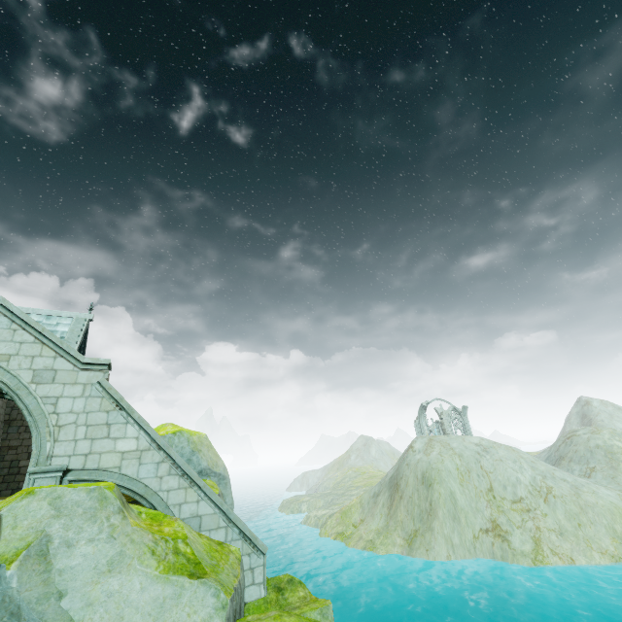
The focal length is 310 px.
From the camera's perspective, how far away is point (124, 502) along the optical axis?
767cm

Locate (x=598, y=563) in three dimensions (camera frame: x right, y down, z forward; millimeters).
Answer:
(18685, 16409, 20234)

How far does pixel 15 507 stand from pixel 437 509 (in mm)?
28357

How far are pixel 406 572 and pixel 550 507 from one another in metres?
12.1

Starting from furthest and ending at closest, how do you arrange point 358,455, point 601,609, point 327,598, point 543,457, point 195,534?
point 358,455 > point 543,457 > point 327,598 > point 601,609 > point 195,534

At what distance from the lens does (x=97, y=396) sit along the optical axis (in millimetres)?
9156

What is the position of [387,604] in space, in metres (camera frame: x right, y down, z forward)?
(5.37, 20.68, 21.88)

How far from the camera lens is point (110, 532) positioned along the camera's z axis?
6395mm

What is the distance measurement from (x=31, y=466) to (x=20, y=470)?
31.7 ft

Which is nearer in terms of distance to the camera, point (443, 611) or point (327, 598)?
point (443, 611)

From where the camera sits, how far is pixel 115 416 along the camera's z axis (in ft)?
30.0

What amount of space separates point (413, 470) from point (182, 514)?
85.8 ft

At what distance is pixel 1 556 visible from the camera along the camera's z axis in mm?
5402

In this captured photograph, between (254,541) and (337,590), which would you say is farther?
(337,590)

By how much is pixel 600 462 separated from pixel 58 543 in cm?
3968

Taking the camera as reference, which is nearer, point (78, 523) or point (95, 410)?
point (78, 523)

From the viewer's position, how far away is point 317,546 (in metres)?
33.1

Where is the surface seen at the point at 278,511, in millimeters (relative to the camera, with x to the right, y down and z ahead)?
(-5529, 34081, 52812)

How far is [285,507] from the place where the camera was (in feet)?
170

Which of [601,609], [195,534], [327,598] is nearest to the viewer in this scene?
[195,534]

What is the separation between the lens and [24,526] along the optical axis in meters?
5.91

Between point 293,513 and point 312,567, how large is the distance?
21.3 meters

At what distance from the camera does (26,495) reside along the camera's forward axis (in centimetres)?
633
